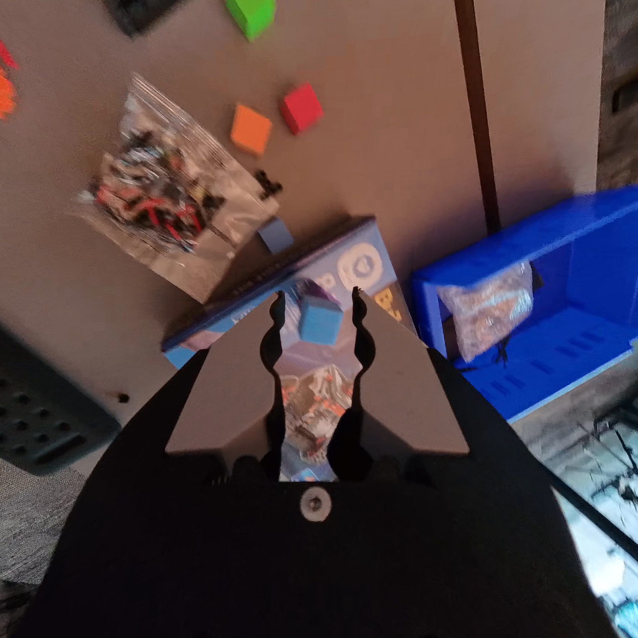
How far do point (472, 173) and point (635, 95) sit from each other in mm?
1618

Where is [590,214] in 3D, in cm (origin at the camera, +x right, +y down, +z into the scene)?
(28.5, -10.9, 28.1)

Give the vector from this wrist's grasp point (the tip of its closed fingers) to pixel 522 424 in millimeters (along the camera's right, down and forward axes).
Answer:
(1414, 751, 1710)

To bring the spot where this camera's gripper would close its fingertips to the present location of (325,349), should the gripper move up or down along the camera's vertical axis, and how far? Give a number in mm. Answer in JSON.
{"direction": "down", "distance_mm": 46}

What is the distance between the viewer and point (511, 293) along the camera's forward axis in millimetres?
323

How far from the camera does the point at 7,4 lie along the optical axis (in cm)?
17.6

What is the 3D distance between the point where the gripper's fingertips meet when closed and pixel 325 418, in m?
0.203

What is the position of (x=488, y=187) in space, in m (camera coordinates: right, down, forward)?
(0.207, -0.161, 0.327)

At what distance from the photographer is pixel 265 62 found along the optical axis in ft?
0.735

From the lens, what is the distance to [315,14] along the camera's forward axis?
0.221 metres

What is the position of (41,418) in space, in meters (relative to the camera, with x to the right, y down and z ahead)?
(-0.269, 0.096, 0.259)

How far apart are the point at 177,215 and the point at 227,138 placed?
0.265 ft

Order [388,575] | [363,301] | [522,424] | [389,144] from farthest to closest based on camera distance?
[522,424]
[389,144]
[363,301]
[388,575]

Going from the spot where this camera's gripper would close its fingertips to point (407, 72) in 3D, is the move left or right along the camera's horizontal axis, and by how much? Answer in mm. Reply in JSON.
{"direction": "right", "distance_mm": 85}

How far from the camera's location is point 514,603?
0.128 ft

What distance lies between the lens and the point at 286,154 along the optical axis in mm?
253

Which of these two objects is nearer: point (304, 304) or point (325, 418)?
point (304, 304)

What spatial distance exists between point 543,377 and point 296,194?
40.1cm

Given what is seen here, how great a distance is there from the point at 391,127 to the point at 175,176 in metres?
0.213

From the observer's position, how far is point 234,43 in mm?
214

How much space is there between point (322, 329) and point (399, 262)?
176 mm

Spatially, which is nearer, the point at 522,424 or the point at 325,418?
the point at 325,418

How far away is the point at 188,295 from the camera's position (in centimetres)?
27.5

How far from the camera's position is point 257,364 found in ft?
0.282

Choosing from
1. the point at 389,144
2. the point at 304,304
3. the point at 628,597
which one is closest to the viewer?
the point at 304,304

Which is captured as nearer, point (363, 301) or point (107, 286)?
point (363, 301)

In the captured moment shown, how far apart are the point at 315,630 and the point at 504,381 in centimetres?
43.5
